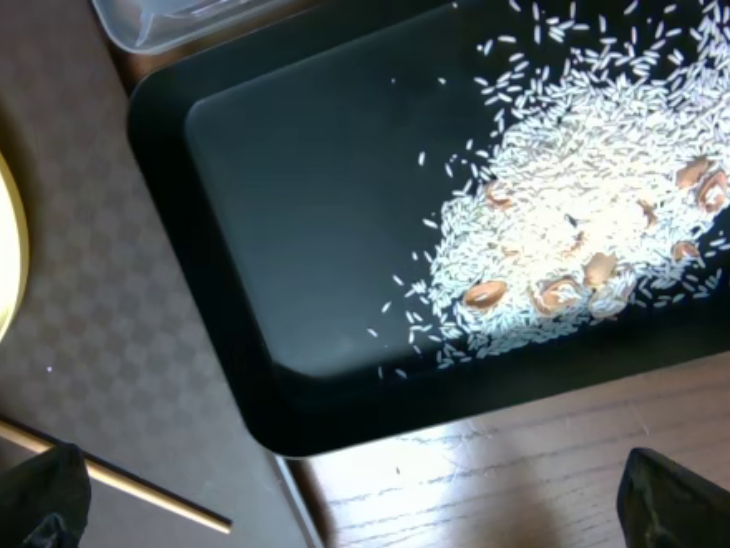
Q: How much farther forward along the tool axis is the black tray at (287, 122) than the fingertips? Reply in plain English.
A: Roughly 19.8 centimetres ahead of the tips.
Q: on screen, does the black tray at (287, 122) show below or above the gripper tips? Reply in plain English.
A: In the picture, the black tray at (287, 122) is above the gripper tips.
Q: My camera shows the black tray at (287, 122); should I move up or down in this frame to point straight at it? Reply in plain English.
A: Up.
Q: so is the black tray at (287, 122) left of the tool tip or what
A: Yes.
